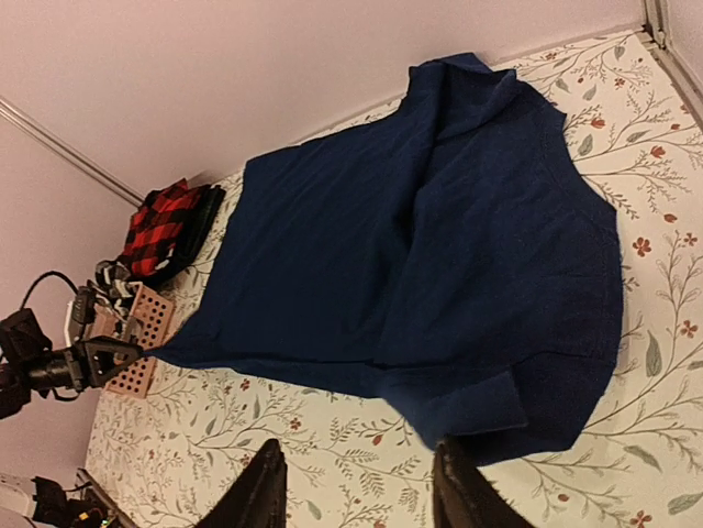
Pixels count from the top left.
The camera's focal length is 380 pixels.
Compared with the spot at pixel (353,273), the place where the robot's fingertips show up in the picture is lower.
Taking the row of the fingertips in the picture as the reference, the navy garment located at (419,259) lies above it.
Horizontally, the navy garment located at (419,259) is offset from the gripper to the right.
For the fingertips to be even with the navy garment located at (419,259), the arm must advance 270 mm.
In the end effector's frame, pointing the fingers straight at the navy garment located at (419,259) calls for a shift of 65 mm to the right and 66 mm down.
